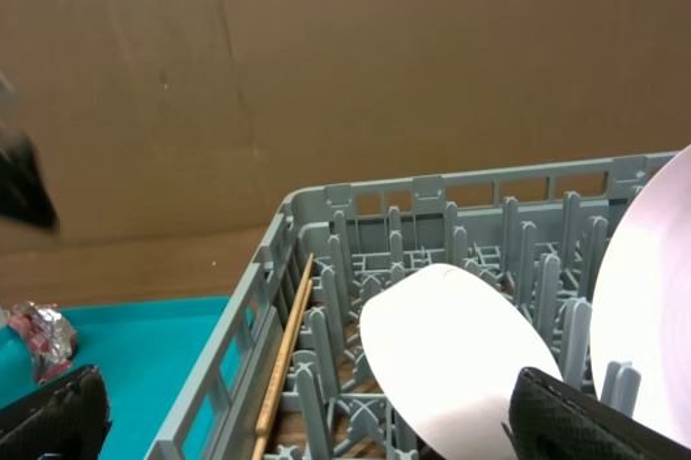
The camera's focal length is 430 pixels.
Given the gripper's current pointing direction, how far ahead of the fingertips is the wooden stick at pixel [306, 285]? No need to be exact. Don't use digits. Two hundred eighty-seven millimetres
How far is it, along the gripper's heading, from the fingertips to the grey dish rack at pixel [529, 246]? No need to be exact. Don't use digits. Two hundred fifty-seven millimetres
Does the end effector need a leftward or rightward shift to align with the grey dish rack at pixel [529, 246]? Right
